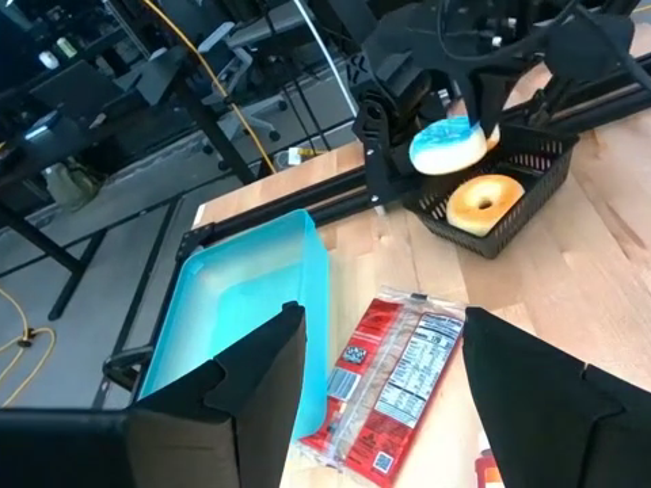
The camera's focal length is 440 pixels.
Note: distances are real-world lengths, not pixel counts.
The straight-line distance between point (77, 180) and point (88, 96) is 184.5 cm.
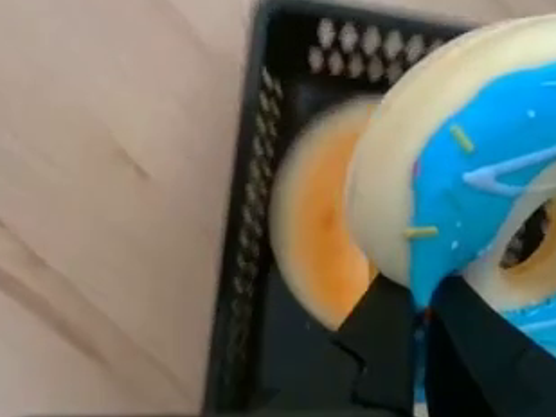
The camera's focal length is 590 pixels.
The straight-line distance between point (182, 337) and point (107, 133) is 7.8 cm.
